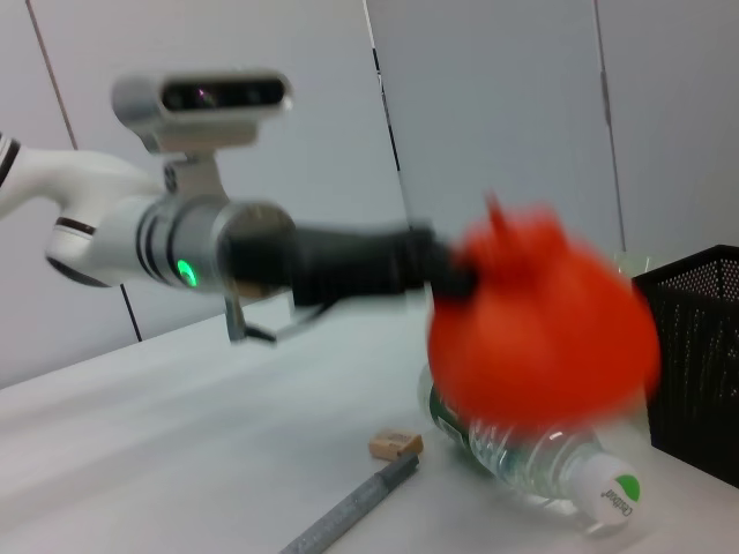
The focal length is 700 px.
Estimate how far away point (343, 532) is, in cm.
41.0
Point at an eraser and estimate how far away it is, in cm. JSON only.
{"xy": [396, 443], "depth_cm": 47.4}
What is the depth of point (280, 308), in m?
0.892
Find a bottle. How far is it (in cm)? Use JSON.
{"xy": [536, 461], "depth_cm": 37.7}
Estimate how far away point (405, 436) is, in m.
0.479
